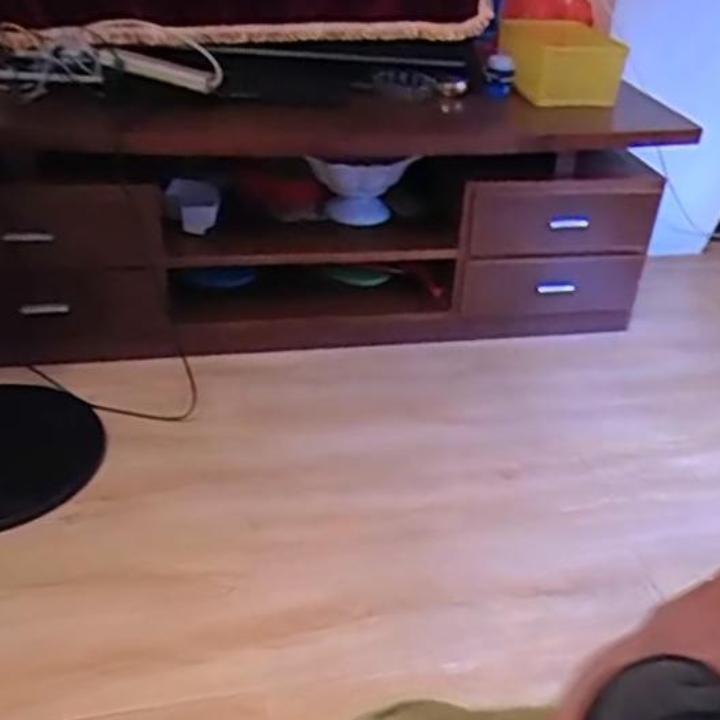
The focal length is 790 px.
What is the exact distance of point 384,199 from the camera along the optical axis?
168.9cm

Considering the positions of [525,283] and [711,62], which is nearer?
[525,283]

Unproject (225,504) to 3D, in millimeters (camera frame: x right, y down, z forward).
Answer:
(-221, 240, 1325)

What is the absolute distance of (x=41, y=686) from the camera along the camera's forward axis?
1.026 m

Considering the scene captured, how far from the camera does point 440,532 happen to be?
1297mm

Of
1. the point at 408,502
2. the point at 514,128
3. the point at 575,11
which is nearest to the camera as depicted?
the point at 408,502

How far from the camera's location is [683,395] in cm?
163.7

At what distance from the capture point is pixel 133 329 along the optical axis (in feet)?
5.522

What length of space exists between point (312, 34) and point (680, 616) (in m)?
1.316

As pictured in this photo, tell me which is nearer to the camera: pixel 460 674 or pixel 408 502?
pixel 460 674

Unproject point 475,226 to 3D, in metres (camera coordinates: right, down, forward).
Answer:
(0.231, -0.263, 1.584)

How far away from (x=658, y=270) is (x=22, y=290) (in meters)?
1.536

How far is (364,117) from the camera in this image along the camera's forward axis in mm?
1588

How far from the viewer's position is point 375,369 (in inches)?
66.76

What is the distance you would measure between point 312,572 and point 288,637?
11.9cm

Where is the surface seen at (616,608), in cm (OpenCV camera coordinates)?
(39.2, 37.9, 116.6)

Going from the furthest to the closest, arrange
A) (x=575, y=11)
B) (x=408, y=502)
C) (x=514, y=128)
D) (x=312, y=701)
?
(x=575, y=11)
(x=514, y=128)
(x=408, y=502)
(x=312, y=701)

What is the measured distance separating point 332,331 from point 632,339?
0.714m

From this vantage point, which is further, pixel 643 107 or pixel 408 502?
pixel 643 107

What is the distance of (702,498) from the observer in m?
1.338

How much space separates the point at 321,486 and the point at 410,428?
9.72 inches

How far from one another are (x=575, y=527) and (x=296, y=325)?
70.9 cm

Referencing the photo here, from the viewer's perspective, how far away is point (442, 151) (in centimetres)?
167.5
